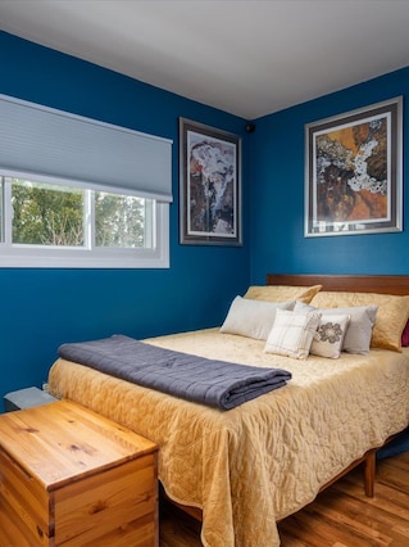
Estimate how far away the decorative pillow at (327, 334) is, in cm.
242.4
